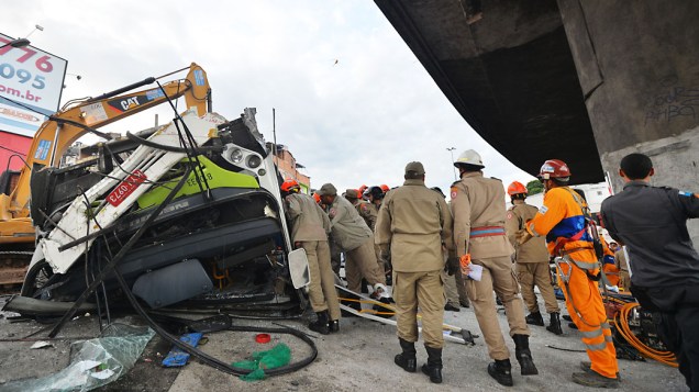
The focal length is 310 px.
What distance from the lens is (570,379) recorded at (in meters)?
2.48

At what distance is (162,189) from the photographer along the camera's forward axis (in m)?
3.09

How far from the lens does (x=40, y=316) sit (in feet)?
10.5

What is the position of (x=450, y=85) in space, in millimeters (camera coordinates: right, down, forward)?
(2158, -2382, 6746)

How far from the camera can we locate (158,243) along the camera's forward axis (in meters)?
3.04

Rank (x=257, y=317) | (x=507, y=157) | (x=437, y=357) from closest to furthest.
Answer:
(x=437, y=357)
(x=257, y=317)
(x=507, y=157)

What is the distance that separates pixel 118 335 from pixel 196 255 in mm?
845

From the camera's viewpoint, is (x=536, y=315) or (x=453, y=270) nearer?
(x=453, y=270)

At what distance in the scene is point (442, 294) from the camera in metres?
2.64

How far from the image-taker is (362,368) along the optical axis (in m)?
2.53

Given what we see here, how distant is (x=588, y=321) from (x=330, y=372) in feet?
6.81

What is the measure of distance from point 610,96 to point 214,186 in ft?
14.2

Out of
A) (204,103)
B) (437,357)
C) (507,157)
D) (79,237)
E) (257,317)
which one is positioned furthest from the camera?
(507,157)

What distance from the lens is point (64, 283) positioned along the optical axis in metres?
3.11

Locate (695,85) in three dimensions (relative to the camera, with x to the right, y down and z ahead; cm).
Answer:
(317, -102, 288)

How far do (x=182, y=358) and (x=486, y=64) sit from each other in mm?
6758

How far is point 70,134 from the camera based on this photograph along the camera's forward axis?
570 centimetres

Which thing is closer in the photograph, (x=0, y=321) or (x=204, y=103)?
(x=0, y=321)

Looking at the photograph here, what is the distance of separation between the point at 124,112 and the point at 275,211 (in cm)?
439

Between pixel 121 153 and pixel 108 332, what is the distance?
65.7 inches

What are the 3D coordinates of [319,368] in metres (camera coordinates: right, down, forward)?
(-0.24, 1.35, 2.46)

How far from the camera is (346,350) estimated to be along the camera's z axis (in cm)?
292

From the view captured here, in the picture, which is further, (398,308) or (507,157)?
(507,157)
